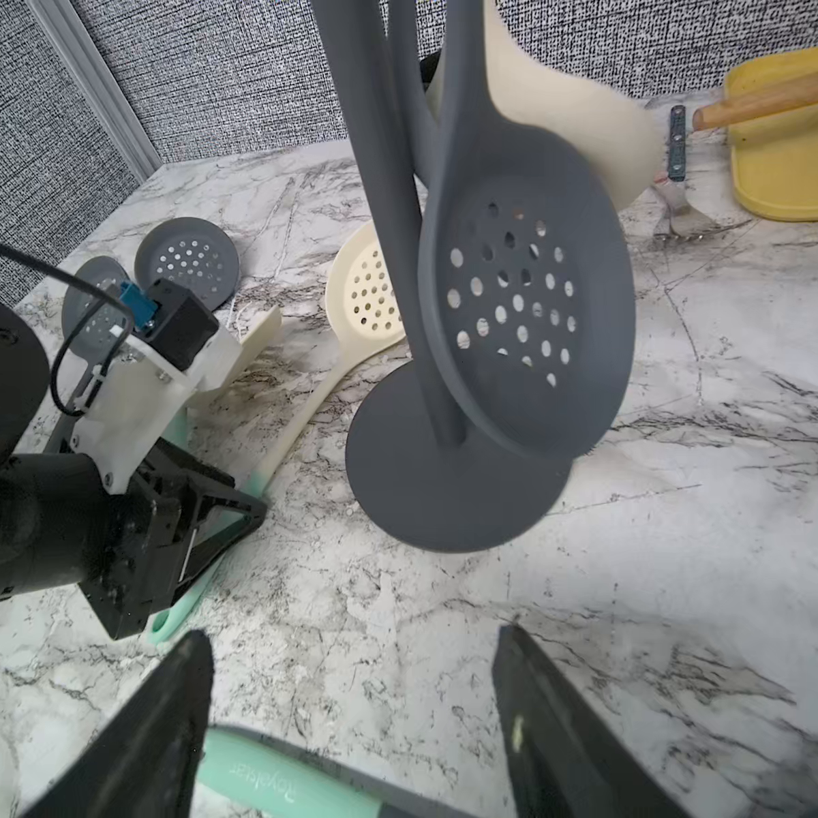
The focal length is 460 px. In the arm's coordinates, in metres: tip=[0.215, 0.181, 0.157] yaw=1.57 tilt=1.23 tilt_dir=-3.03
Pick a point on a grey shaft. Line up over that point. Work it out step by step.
Grey shaft: at (386, 148)
Spot straight below the gripper: (461, 761)
Error right in the image ≈ 0.022 m (measured in the arm's xy plane; from this camera angle, the point appears left of the landing spot)
Error up in the image ≈ 0.142 m
Image right, in the arm's axes = (cos(yaw), sin(yaw)) = (cos(1.57), sin(1.57)) = (0.001, 1.000)
Image up, in the arm's axes = (-sin(yaw), cos(yaw)) = (-1.000, 0.001)
Move = error right * image right + error up * image up = 0.022 * (0.001, 1.000) + 0.142 * (-1.000, 0.001) = (-0.142, 0.022) m
Target = tip + move = (0.215, 0.181) + (-0.142, 0.022) = (0.073, 0.203) m
Length of the move = sqrt((-0.142)^2 + 0.022^2) = 0.144 m
Lined up already (within 0.02 m)? 0.144 >= 0.02, so no
